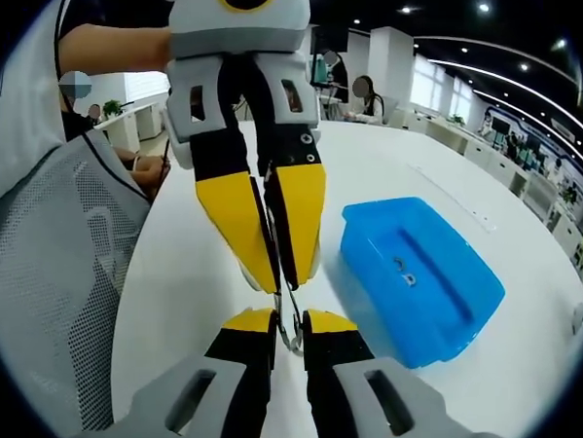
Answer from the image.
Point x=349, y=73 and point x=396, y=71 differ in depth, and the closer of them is point x=396, y=71.
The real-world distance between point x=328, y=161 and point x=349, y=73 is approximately 453.8 centimeters.
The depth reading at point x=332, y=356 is 6.2 centimeters.
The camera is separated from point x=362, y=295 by 17.8 centimeters.
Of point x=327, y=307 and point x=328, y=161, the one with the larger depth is point x=328, y=161.
